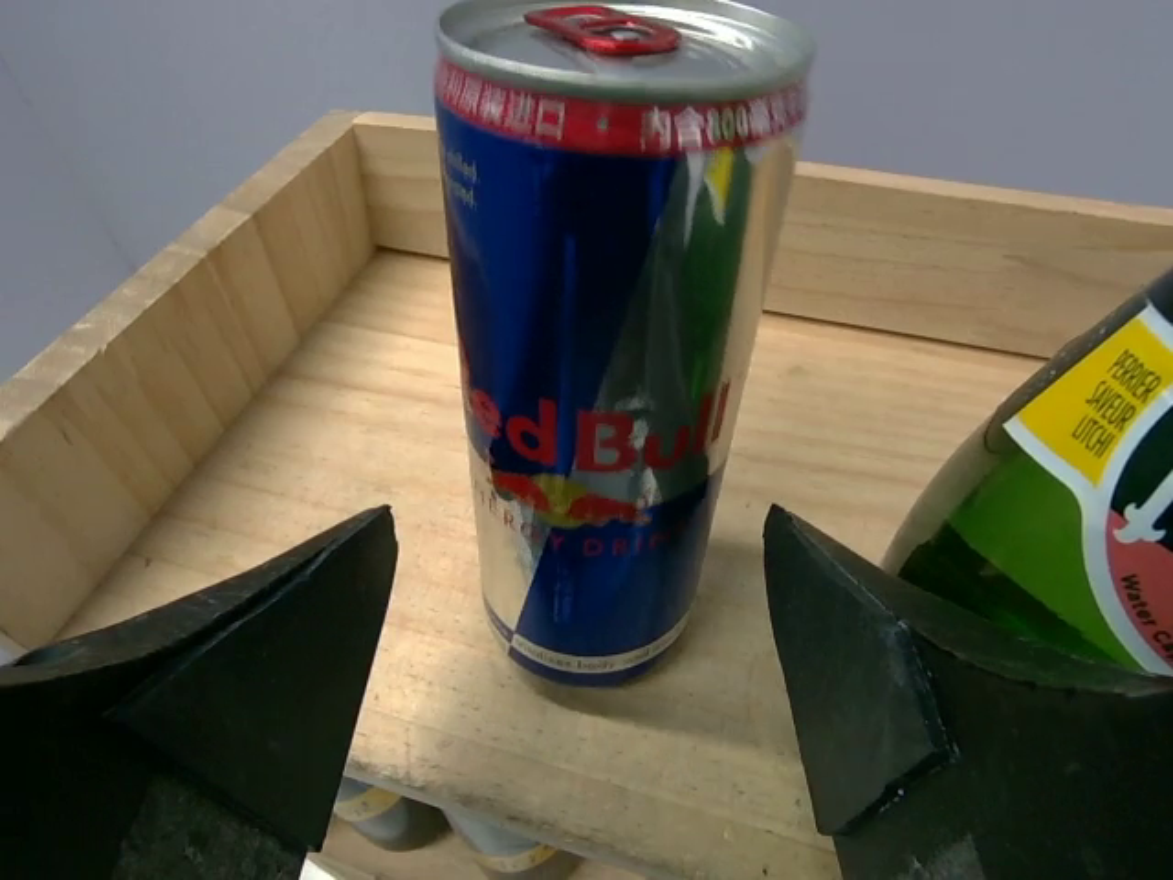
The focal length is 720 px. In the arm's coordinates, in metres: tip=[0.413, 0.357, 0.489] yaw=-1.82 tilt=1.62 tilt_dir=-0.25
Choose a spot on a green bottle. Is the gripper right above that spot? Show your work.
Green bottle: at (1073, 494)
Going straight down, the gripper lands at: (575, 525)
Error right in the image: about 0.064 m
Error up in the image: about -0.035 m (measured parallel to the ground, though from here the point appears above the landing spot)
Image right, in the arm's axes = (cos(yaw), sin(yaw)) = (cos(-1.82), sin(-1.82)) = (-0.247, -0.969)
Image up, in the arm's axes = (-sin(yaw), cos(yaw)) = (0.969, -0.247)
Move = error right * image right + error up * image up = 0.064 * (-0.247, -0.969) + (-0.035) * (0.969, -0.247) = (-0.050, -0.053) m
New position = tip + move = (0.413, 0.357) + (-0.050, -0.053) = (0.363, 0.304) m
Length of the move = sqrt((-0.050)^2 + (-0.053)^2) = 0.073 m
Lined up (within 0.02 m)? 0.073 >= 0.02, so no
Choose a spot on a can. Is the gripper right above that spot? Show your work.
Can: at (596, 349)
Going straight down, the gripper lands at: (575, 525)
Error right in the image: about 0.007 m
Error up in the image: about -0.007 m (measured parallel to the ground, though from here the point appears above the landing spot)
Image right, in the arm's axes = (cos(yaw), sin(yaw)) = (cos(-1.82), sin(-1.82)) = (-0.247, -0.969)
Image up, in the arm's axes = (-sin(yaw), cos(yaw)) = (0.969, -0.247)
Move = error right * image right + error up * image up = 0.007 * (-0.247, -0.969) + (-0.007) * (0.969, -0.247) = (-0.009, -0.005) m
New position = tip + move = (0.413, 0.357) + (-0.009, -0.005) = (0.404, 0.352) m
Length of the move = sqrt((-0.009)^2 + (-0.005)^2) = 0.010 m
Lined up (within 0.02 m)? 0.010 < 0.02, so yes
